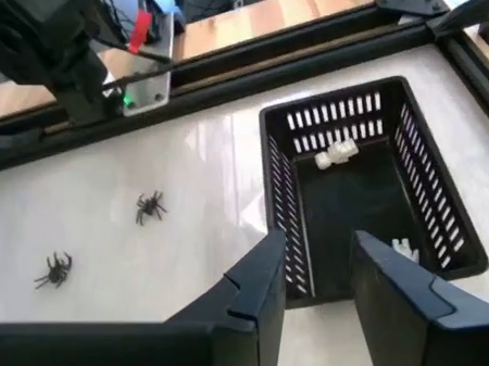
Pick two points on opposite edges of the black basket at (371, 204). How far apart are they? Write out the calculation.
Real size ≈ 11.2 cm
Opposite edges: (267, 214), (448, 172)
Size in the image = √((448 - 267)² + (214 - 172)²) = 186 px
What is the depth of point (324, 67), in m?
0.361
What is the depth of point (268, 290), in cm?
6.9
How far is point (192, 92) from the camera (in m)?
0.367
